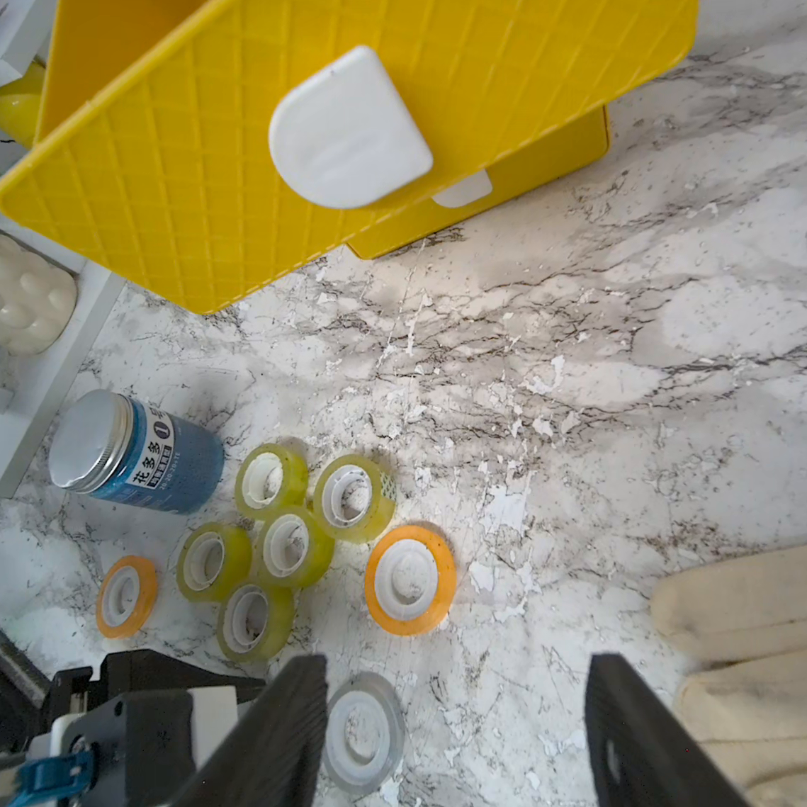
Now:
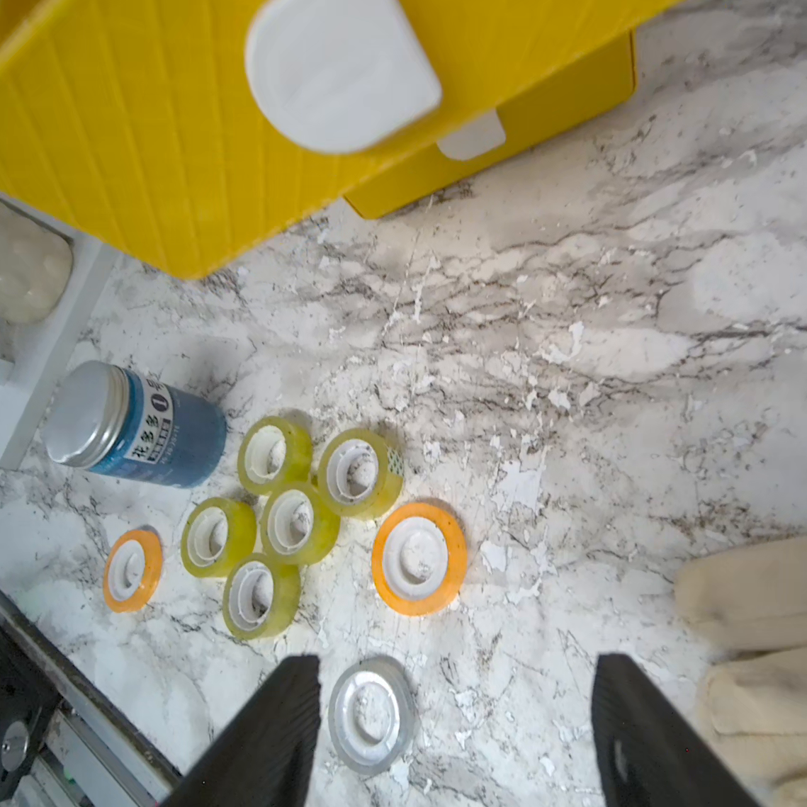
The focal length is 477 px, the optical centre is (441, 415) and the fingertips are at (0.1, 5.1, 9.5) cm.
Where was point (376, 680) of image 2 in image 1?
[367, 700]
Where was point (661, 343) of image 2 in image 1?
[635, 375]
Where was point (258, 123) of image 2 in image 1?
[276, 183]
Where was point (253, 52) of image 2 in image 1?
[275, 128]
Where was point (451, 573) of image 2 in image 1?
[441, 593]
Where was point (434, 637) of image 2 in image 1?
[424, 656]
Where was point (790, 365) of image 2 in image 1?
[751, 395]
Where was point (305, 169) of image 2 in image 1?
[313, 220]
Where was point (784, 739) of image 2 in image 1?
[753, 745]
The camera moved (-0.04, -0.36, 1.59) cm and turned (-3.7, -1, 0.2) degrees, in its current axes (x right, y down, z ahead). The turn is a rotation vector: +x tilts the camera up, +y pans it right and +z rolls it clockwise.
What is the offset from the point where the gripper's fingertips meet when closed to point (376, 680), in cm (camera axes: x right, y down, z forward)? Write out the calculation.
In image 1: (367, 700)
Lens distortion: small, but non-square pixels can throw off triangulation
Estimated depth ≈ 24.5 cm
Right of the camera ≈ -3.4 cm
Down from the camera ≈ 12.7 cm
Offset = (right, down, depth) - fingertips = (-3.4, 12.7, 24.5) - (0.1, 5.1, 9.5) = (-3.5, 7.6, 15.0) cm
Would the fingertips close on that exact spot? no
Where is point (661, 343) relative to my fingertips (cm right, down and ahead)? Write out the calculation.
In image 1: (635, 375)
Lens distortion: small
With the camera's turn undone = (635, 375) rotated by (3.7, 1, -0.2) degrees = (646, 343)
Parallax in x = 646 - 661 = -15 px
Pixels from centre = 646 - 441 = 205 px
Depth = (focal length · move right - pixels from centre · move ahead) / parallax = (477 · (-0.04) - 205 · 1.59) / (-15) = (-19.08 - 325.95) / (-15) = -345.03 / (-15) = 23.0 cm
Right of the camera ≈ 10.6 cm
Down from the camera ≈ -3.2 cm
Offset = (right, down, depth) - fingertips = (10.6, -3.2, 23.0) - (0.1, 5.1, 9.5) = (10.5, -8.3, 13.5) cm
Would the fingertips close on that exact spot? no
